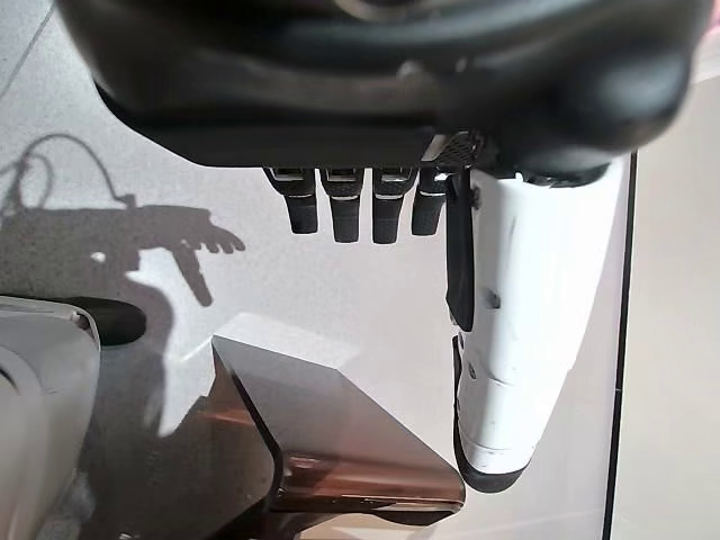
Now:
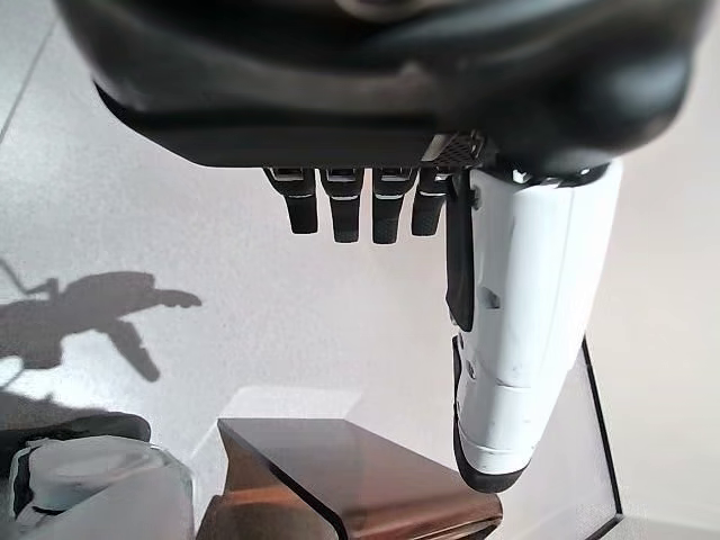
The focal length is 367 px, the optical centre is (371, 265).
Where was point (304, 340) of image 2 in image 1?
[314, 283]
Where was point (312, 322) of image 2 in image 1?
[326, 267]
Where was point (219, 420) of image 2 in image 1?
[214, 336]
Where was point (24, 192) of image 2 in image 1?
[68, 73]
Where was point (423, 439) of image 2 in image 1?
[415, 410]
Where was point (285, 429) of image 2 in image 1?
[273, 361]
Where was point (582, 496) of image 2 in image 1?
[570, 513]
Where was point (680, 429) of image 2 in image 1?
[699, 477]
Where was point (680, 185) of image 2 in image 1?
out of view
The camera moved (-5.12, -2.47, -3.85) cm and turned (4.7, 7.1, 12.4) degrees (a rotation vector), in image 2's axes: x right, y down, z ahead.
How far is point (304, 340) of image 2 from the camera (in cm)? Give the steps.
Match in image 1: (314, 283)
Lens distortion: small
With the camera's turn undone = (314, 283) rotated by (-4.7, -7.1, -12.4) degrees = (275, 331)
Parallax in x = 275 - 304 = -29 px
Pixels from centre = 275 - 371 = -96 px
Depth = (focal length * move right - pixels from centre * move ahead) / parallax = (367 * (-5.12) - (-96) * (-3.85)) / (-29) = (-1879.04 - 369.6) / (-29) = -2248.64 / (-29) = 77.5 cm
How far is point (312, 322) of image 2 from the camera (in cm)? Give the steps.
Match in image 1: (326, 267)
Lens distortion: small
With the camera's turn undone = (326, 267) rotated by (-4.7, -7.1, -12.4) degrees = (284, 312)
Parallax in x = 284 - 312 = -28 px
Pixels from centre = 284 - 371 = -87 px
Depth = (focal length * move right - pixels from centre * move ahead) / parallax = (367 * (-5.12) - (-87) * (-3.85)) / (-28) = (-1879.04 - 334.95) / (-28) = -2213.99 / (-28) = 79.1 cm
